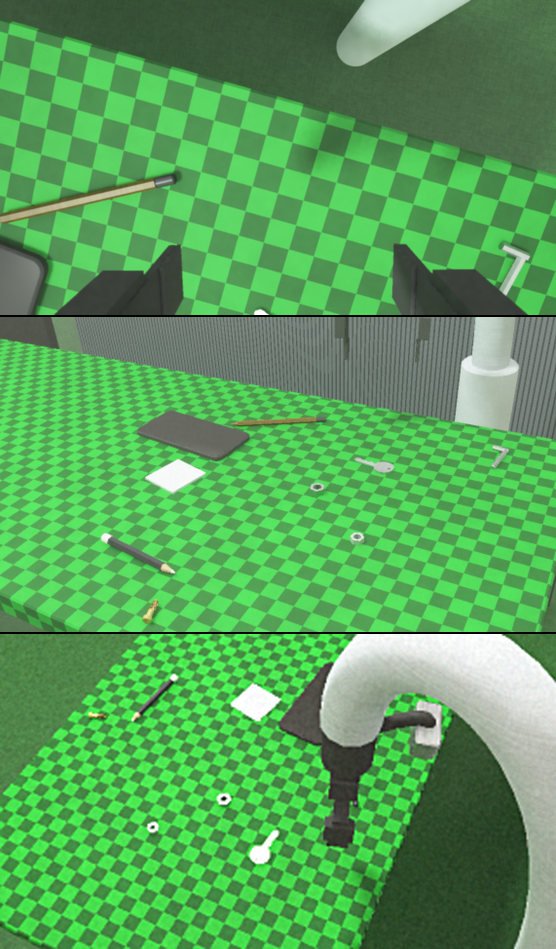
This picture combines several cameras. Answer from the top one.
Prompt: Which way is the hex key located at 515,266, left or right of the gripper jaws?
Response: right

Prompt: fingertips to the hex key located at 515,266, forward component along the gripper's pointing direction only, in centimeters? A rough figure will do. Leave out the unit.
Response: 11

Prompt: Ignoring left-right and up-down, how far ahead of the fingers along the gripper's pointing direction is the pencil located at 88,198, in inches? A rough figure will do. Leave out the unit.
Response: 4

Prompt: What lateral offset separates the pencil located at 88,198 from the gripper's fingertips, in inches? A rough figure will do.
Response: left by 5

